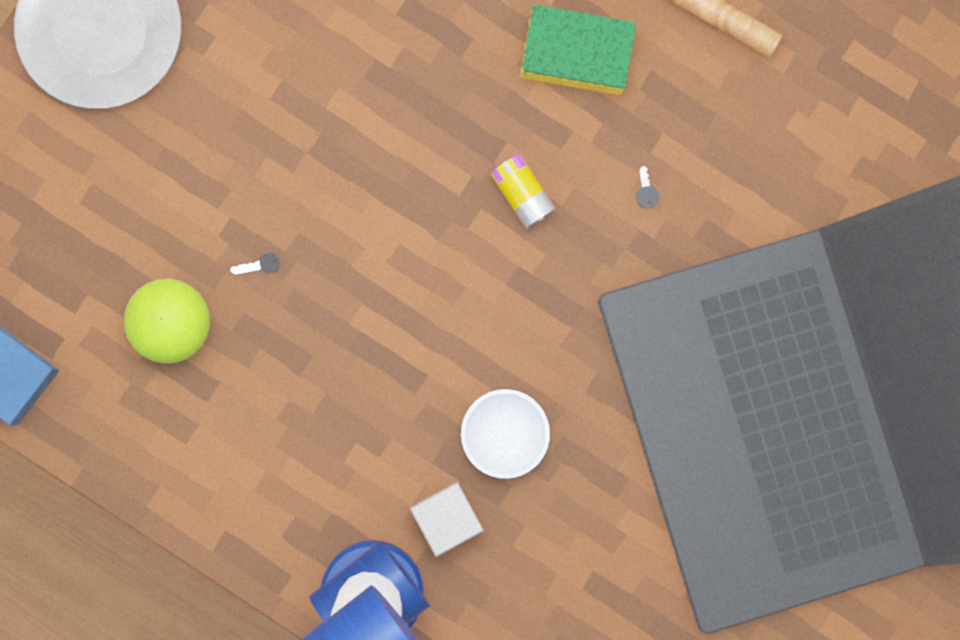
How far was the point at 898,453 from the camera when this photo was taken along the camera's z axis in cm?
159.9

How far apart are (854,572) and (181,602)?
1.120 meters

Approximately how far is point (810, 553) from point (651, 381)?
216 mm

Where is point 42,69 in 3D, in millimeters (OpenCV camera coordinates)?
(-405, -232, 1606)

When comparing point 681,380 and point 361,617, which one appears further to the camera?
point 681,380

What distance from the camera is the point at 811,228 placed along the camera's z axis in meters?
1.635

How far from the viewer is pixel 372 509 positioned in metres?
1.603

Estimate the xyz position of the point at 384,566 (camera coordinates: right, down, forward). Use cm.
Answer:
(-8.1, 20.9, 147.1)

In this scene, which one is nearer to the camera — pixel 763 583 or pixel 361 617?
pixel 361 617

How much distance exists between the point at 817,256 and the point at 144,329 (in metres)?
0.622

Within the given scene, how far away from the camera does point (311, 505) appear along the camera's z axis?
160.1 centimetres

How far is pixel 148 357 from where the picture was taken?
5.120 feet

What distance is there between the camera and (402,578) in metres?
1.467

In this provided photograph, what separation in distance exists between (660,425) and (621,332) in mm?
93

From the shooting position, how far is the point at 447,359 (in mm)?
1615

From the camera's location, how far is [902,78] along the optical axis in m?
1.647
